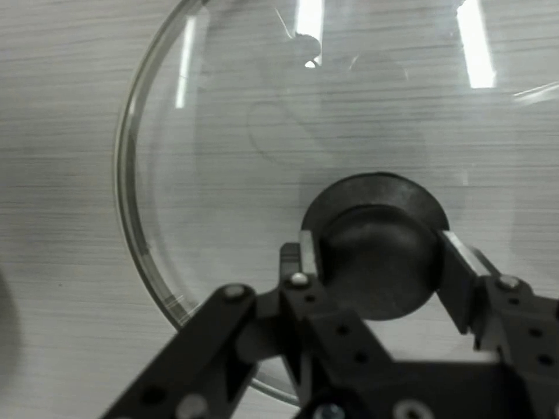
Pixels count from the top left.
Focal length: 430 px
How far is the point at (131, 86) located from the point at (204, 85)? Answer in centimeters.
3cm.
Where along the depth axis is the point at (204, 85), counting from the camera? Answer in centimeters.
21cm.
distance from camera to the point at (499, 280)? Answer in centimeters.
12cm.
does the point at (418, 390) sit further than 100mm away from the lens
No.
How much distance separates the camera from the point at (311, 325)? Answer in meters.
0.10m.
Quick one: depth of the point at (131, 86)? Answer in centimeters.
20cm.
